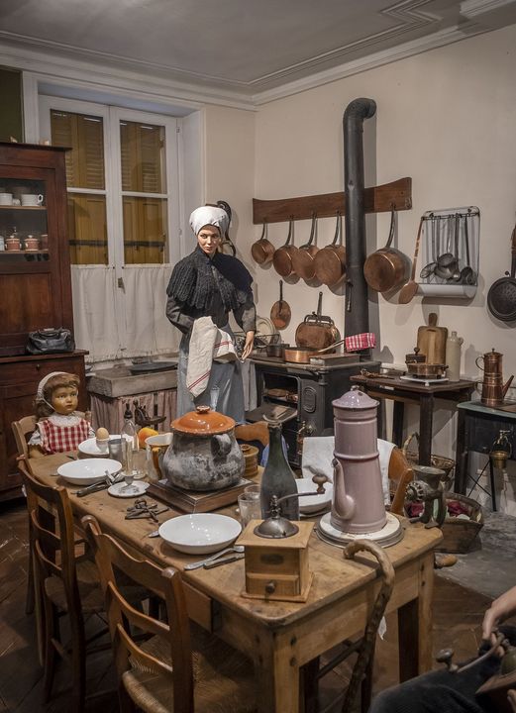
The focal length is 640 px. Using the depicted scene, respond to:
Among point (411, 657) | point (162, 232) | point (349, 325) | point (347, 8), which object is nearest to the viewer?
point (411, 657)

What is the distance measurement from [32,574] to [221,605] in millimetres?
1688

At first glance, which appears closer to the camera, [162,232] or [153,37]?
[153,37]

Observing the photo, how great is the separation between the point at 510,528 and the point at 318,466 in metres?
2.09

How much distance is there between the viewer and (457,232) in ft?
13.8

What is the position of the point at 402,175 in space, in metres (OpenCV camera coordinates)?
(1.04, -1.30, 4.56)

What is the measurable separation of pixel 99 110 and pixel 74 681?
4.34 meters

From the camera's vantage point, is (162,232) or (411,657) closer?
(411,657)

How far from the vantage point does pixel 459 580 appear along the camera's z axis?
3223 millimetres

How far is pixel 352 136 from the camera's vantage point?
4570mm

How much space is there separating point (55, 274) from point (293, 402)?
193 centimetres

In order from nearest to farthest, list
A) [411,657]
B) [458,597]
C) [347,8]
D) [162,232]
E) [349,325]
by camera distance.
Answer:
[411,657] < [458,597] < [347,8] < [349,325] < [162,232]

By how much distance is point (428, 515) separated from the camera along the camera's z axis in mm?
1854

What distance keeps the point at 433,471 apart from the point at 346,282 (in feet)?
9.82

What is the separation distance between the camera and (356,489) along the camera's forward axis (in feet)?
5.67

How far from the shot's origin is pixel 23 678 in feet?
8.02

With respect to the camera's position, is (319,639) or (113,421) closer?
(319,639)

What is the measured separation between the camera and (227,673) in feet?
5.73

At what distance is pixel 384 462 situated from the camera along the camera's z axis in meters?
2.30

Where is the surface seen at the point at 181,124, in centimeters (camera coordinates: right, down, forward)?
(-67, -205, 560)

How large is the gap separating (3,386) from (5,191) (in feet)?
4.24

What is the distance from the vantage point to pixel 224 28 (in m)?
4.11

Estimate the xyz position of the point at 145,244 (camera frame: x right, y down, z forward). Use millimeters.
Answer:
(-979, -975, 5516)
